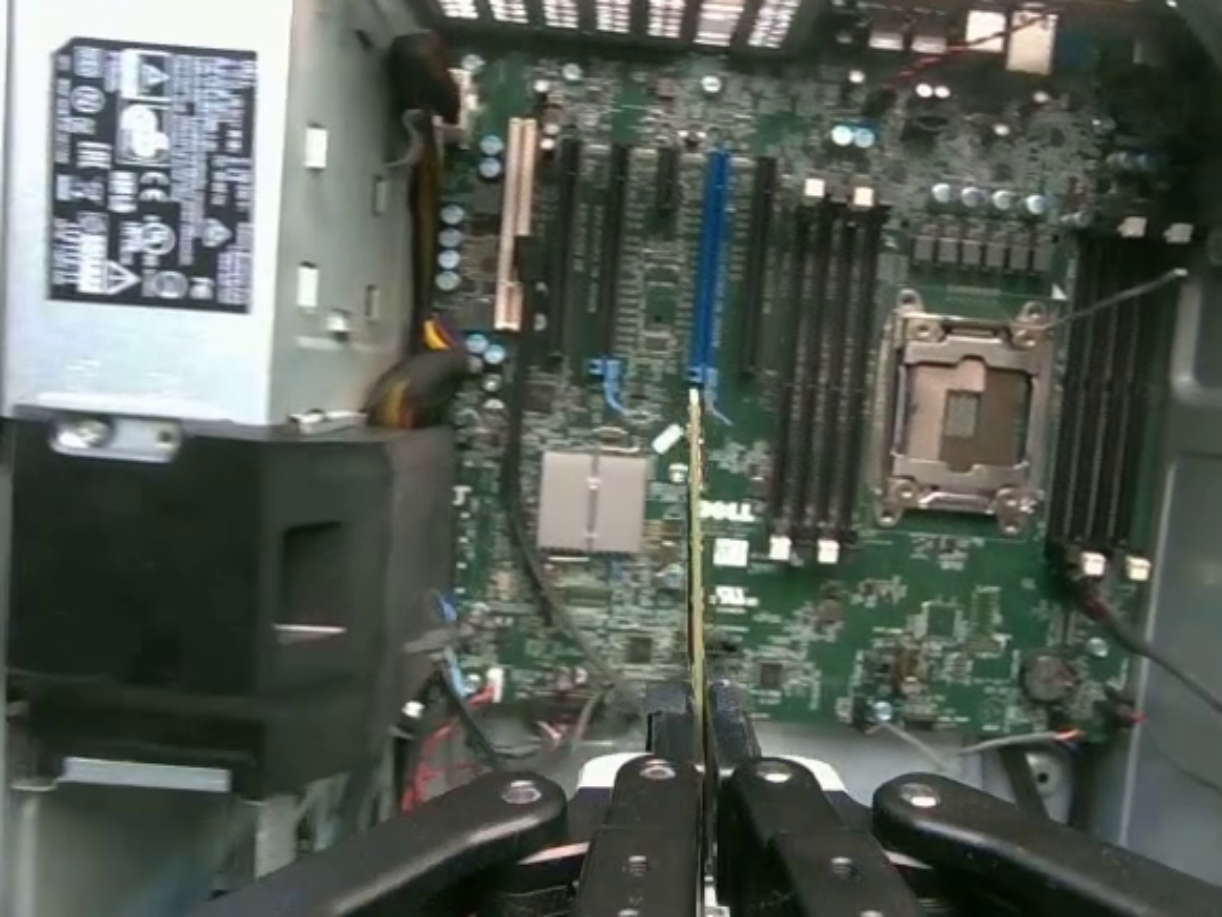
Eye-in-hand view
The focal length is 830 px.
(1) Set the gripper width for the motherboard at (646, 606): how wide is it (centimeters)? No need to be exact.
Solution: 30 cm
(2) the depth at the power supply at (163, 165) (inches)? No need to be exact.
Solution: 8 in
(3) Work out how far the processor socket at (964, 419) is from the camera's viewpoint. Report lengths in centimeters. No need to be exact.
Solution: 36 cm
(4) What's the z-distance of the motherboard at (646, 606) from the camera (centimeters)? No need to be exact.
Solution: 36 cm
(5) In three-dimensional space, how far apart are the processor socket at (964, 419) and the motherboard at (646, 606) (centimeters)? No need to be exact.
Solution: 16 cm
